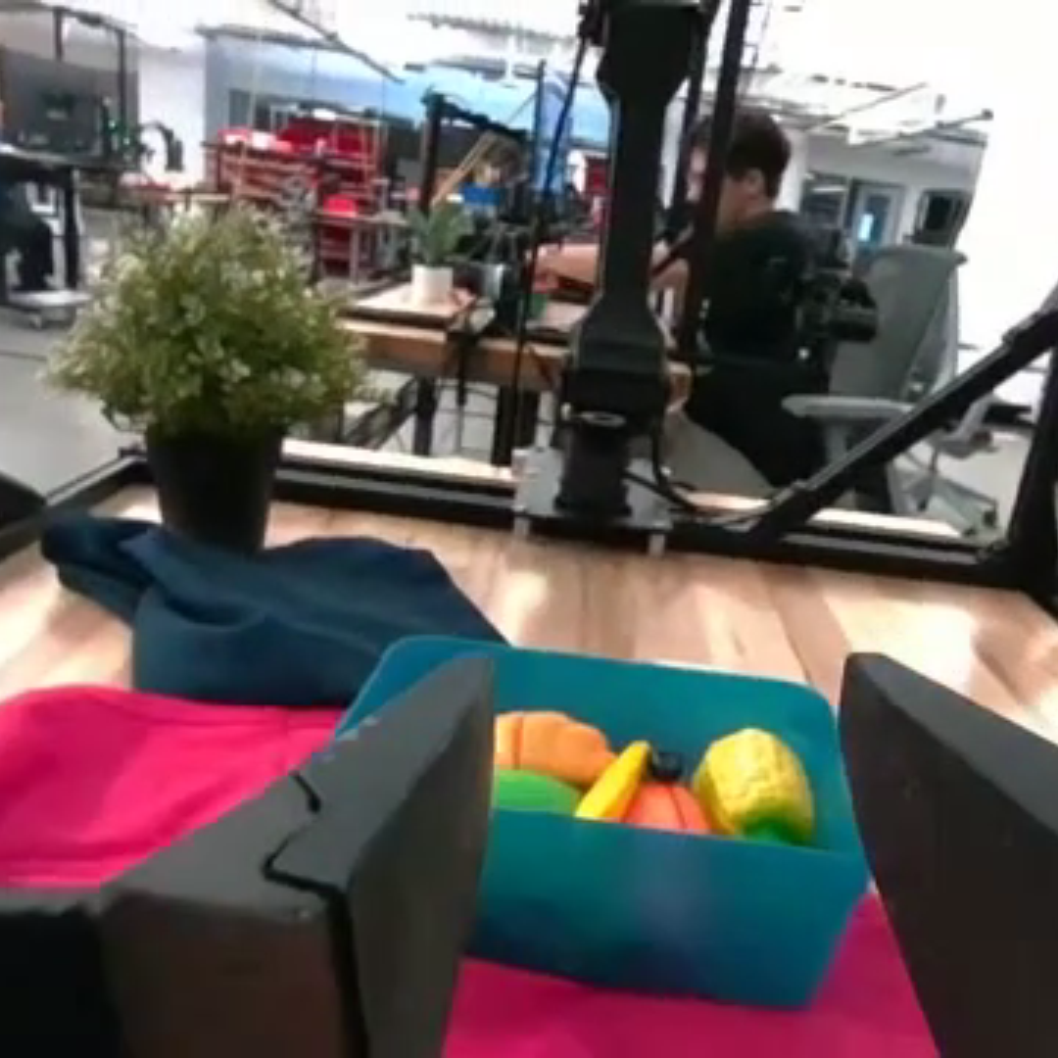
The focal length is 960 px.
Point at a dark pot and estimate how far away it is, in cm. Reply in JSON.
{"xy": [213, 471], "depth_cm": 61.0}
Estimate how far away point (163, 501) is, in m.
0.632
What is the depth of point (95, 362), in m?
0.553
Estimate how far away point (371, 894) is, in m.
0.063
